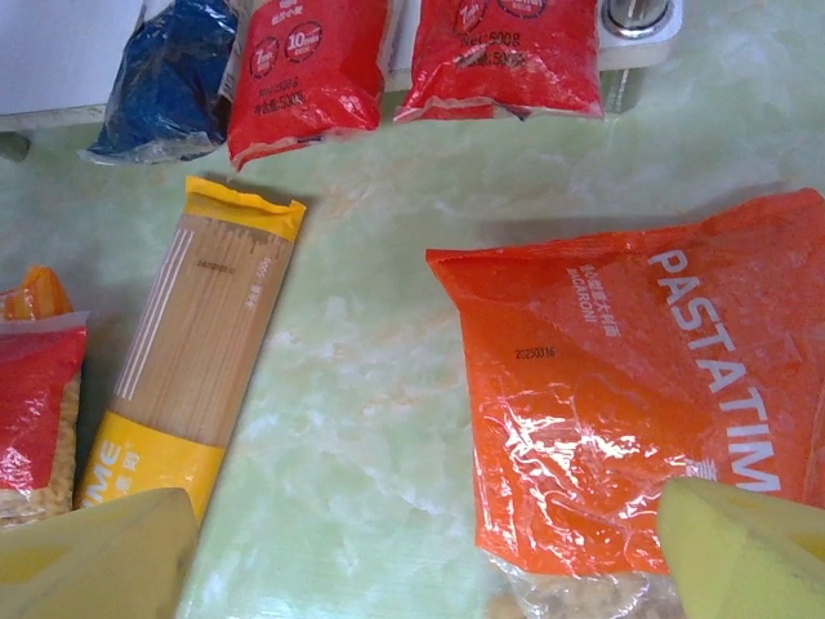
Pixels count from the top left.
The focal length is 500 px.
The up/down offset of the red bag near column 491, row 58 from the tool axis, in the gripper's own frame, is 8.0 cm up.
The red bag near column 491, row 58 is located 18.3 cm from the end effector's fingertips.
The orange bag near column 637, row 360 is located 14.1 cm from the end effector's fingertips.
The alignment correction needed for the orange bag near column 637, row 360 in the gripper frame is 8.8 cm to the right and 3.1 cm down.
